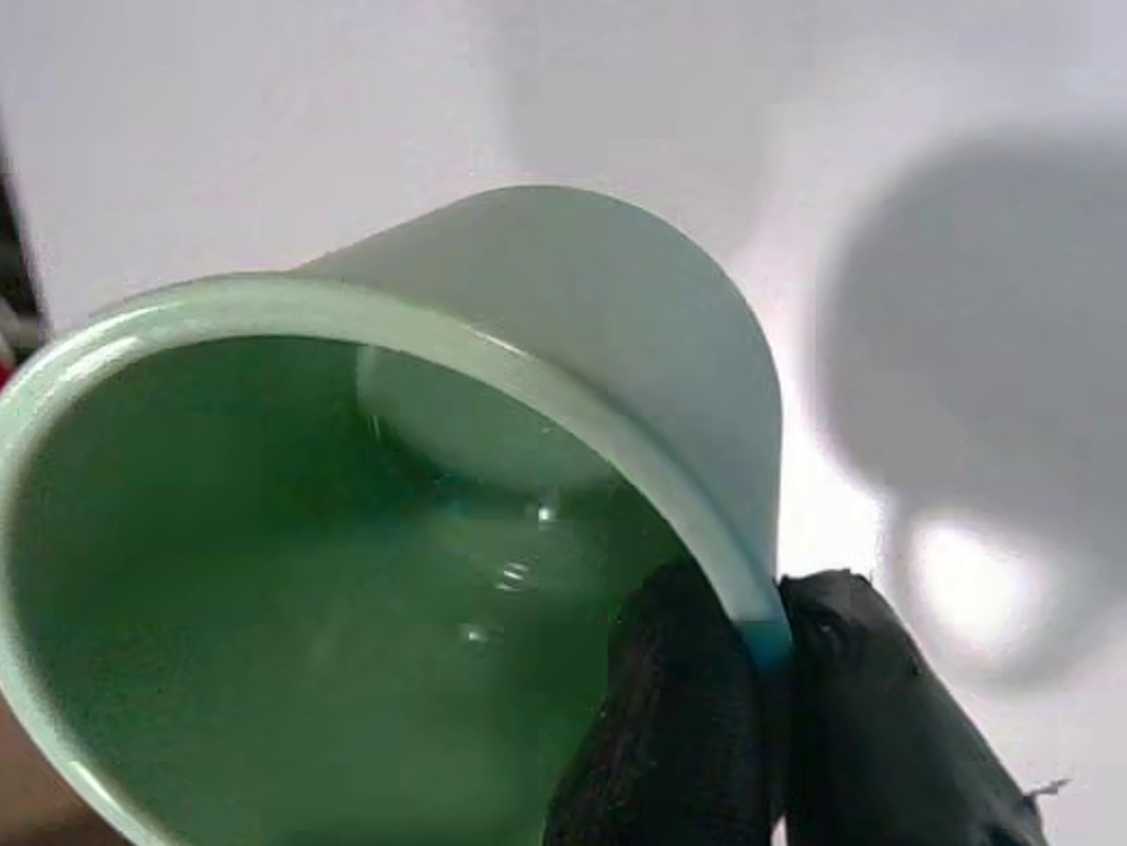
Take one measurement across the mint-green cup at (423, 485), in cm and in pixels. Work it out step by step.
Actual size ≈ 10.5 cm
Endpoints: (125, 834), (652, 218)
Apparent size = √((652 - 125)² + (834 - 218)²) = 811 px
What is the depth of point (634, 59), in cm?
23.7
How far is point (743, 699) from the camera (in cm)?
7.2
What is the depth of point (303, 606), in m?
0.136
